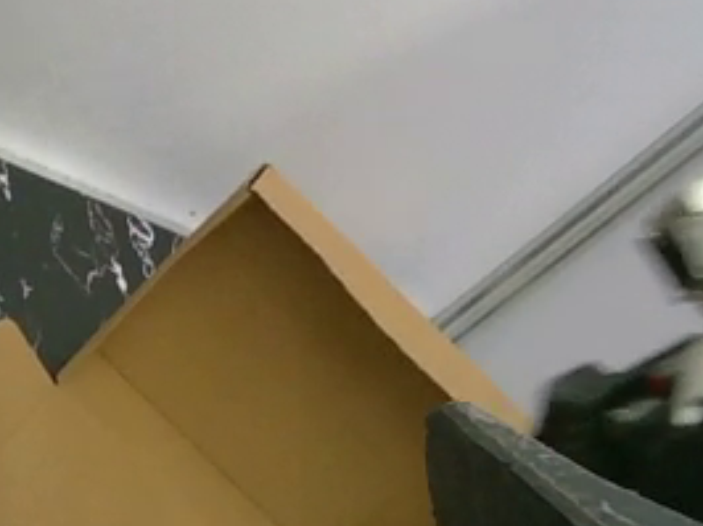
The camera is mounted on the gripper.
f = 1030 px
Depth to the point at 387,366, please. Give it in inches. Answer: 25.9 inches
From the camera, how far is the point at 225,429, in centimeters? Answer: 69.1 centimeters
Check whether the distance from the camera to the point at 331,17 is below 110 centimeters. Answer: Yes
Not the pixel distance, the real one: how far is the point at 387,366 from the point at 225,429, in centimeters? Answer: 12.0 centimeters
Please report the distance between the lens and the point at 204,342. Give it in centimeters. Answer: 67.0 centimeters
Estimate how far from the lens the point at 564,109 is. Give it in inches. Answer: 38.3 inches
